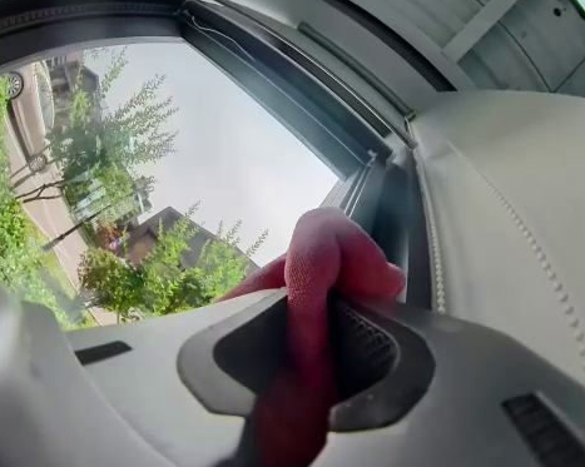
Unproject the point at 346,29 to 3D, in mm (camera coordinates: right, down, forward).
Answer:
(249, -990, 578)

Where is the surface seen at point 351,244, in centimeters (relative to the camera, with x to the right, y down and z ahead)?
(3.2, 0.7, 10.0)

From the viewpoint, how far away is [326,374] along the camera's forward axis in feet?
0.303

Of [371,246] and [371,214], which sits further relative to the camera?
[371,214]

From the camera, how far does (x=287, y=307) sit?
0.317ft

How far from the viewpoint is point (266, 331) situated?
8.4 centimetres

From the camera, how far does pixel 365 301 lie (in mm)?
88

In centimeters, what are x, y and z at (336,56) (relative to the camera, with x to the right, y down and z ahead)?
(19.8, -83.6, 65.0)

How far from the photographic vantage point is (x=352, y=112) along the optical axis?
0.973 feet

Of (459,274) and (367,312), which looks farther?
(459,274)

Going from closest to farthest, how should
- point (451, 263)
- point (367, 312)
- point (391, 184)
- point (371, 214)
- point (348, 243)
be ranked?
point (367, 312), point (348, 243), point (451, 263), point (371, 214), point (391, 184)

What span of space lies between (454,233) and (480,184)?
0.066 m

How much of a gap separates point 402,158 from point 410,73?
2.412 ft

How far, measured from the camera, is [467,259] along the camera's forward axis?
11.3 centimetres

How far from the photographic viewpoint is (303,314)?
93mm

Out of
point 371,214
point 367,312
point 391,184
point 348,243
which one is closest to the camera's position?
point 367,312

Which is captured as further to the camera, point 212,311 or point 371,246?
point 371,246

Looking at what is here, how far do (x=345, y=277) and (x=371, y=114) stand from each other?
358 mm

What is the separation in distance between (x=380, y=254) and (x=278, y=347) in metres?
0.074

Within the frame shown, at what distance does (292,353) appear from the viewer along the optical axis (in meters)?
0.095

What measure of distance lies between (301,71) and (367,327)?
1.317 ft

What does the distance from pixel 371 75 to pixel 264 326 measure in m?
1.026

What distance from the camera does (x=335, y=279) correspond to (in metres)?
0.100
